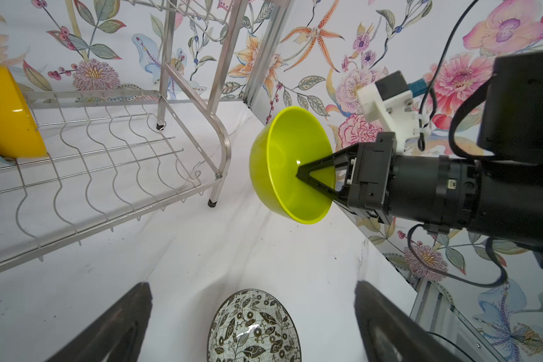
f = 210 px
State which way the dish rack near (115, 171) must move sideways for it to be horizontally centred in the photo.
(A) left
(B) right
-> B
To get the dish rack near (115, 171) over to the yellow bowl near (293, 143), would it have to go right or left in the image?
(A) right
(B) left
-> A
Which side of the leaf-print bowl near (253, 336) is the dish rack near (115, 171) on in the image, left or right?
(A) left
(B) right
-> A
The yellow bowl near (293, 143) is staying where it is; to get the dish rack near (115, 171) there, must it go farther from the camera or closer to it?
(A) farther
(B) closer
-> B
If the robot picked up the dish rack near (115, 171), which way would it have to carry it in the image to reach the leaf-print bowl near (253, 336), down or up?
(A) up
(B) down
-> B
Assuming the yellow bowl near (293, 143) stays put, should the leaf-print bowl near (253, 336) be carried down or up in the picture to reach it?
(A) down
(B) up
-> B
